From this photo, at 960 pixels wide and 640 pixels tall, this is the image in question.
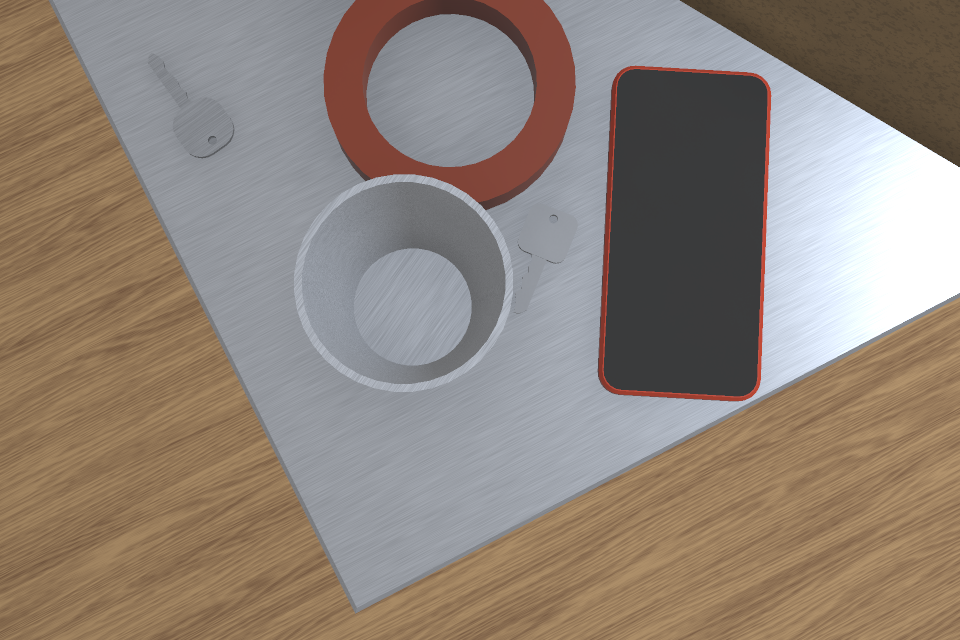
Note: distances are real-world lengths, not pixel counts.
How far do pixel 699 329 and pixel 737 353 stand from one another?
0.020 m

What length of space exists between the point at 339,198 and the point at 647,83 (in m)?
0.168

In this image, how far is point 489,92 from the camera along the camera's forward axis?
0.613 meters

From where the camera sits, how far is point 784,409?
1.332 m

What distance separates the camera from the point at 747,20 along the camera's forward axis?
23.44 inches

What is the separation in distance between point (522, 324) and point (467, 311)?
0.025 metres

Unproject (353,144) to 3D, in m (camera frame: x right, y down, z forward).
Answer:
(-0.055, -0.076, 0.585)

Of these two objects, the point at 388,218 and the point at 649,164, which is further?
the point at 649,164

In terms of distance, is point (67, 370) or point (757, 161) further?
point (67, 370)

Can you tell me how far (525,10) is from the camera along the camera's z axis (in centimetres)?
59.2

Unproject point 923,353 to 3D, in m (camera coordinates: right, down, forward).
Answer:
(0.439, 0.033, 1.338)

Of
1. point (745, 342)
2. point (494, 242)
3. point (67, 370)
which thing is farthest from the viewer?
point (67, 370)

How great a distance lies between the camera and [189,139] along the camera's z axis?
60.6cm

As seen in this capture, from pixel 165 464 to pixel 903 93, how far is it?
923 millimetres

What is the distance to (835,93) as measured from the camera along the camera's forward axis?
2.015 ft

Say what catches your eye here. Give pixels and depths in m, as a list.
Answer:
- cup (403, 283): 0.600 m

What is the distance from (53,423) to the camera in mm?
1323

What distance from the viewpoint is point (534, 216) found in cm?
60.4
